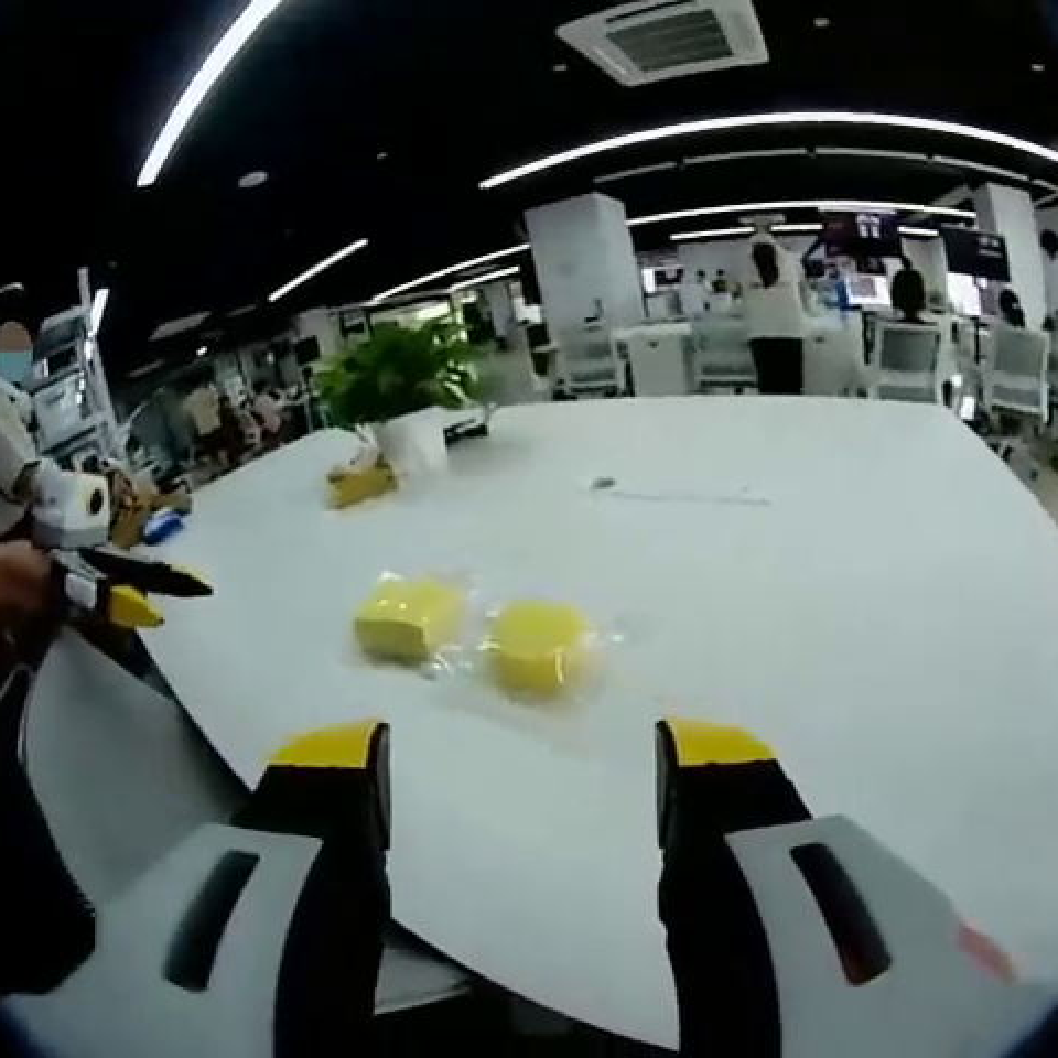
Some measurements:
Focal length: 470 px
Would a line sliding down from the top of the photo reach the square block at x=408, y=616 before the potted plant at x=400, y=384?
a: no
b: yes
Answer: a
If you spun the picture half a turn, which of the potted plant at x=400, y=384 or the square block at x=408, y=616 would sit higher in the frame?
a: the potted plant
b: the square block
Answer: b
When painting this scene from back to front, would the round block at x=536, y=644 be painted after the potted plant at x=400, y=384?
a: yes
b: no
Answer: a
